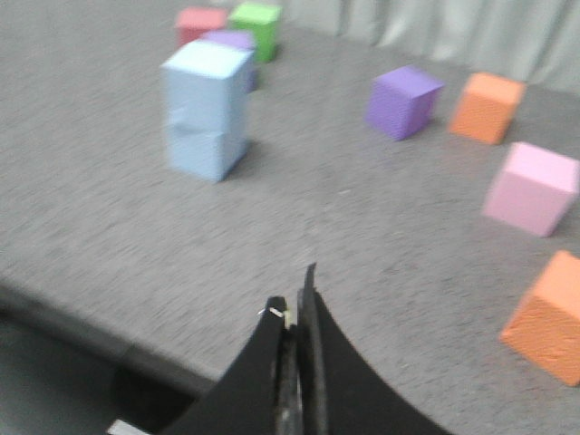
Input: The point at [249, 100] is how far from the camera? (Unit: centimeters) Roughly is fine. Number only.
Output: 61
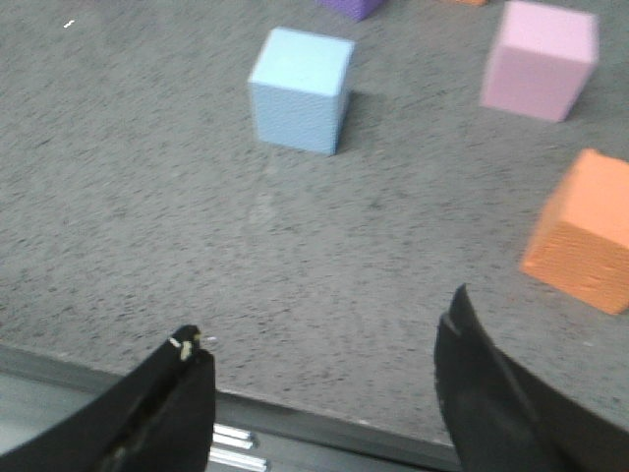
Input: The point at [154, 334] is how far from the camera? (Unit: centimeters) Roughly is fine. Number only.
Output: 29
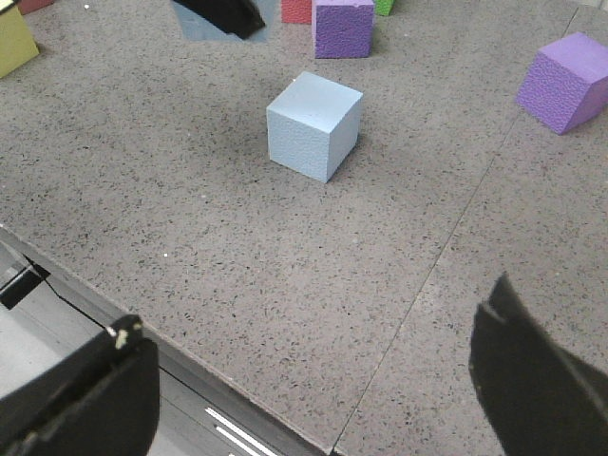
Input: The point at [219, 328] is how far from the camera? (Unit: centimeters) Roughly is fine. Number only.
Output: 33
